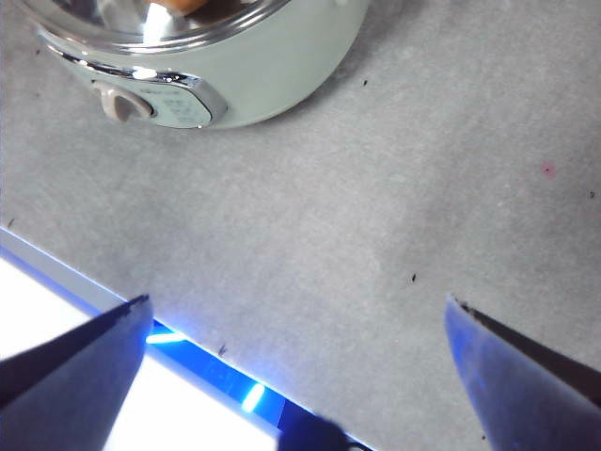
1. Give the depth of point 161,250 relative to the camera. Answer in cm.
36.3 cm
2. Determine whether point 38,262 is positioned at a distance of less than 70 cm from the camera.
yes
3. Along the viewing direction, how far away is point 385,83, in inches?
14.0 in
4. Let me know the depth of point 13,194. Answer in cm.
38.5 cm
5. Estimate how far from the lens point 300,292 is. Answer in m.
0.345 m
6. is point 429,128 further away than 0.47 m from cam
no
